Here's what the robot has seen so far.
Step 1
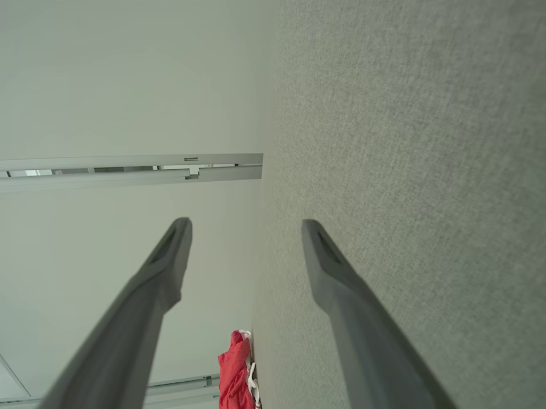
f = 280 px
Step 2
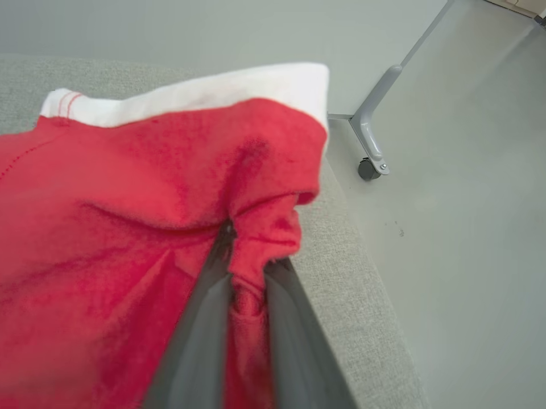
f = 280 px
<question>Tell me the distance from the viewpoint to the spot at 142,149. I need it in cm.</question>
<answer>approximately 10.9 centimetres</answer>
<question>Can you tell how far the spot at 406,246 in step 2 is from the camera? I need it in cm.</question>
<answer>approximately 67.4 centimetres</answer>
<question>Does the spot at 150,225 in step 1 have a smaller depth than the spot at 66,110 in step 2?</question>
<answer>no</answer>
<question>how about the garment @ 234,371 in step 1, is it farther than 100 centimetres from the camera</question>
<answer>no</answer>
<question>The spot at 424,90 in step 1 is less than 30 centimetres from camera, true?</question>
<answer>yes</answer>
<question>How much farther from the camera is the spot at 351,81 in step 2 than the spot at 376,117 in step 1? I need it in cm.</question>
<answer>54.4 centimetres</answer>
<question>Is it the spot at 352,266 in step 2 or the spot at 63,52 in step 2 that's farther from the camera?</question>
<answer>the spot at 63,52 in step 2</answer>
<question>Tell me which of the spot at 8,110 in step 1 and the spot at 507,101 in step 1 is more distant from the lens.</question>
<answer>the spot at 8,110 in step 1</answer>
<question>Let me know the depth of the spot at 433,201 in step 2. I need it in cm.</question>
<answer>approximately 77.7 centimetres</answer>
